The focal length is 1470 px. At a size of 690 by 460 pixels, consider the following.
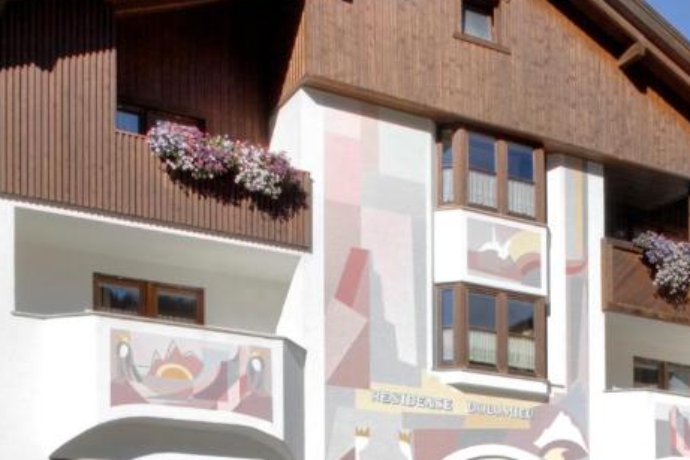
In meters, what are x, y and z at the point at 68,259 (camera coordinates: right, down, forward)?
(-4.43, 0.48, 23.75)

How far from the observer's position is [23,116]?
865 inches

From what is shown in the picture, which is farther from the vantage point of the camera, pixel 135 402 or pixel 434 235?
pixel 434 235

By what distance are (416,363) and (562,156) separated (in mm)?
5239

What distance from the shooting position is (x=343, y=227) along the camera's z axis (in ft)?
81.5

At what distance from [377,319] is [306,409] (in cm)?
211

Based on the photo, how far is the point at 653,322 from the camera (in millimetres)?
28113

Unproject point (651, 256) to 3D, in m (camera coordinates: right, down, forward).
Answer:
(5.91, 0.52, 28.05)

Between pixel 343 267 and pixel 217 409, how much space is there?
372 centimetres

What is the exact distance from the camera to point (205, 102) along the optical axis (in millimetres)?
25361

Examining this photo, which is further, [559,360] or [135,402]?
[559,360]

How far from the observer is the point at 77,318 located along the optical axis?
2164cm

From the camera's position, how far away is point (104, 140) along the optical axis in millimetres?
22668

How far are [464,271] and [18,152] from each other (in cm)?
800

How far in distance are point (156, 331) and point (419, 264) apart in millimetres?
5488

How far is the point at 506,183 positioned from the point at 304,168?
404 cm

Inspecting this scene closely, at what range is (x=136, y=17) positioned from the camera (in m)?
24.8

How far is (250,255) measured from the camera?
2424 centimetres

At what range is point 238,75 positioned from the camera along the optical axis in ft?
84.8

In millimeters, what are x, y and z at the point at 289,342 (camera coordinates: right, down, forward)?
(-874, 1779, 23281)
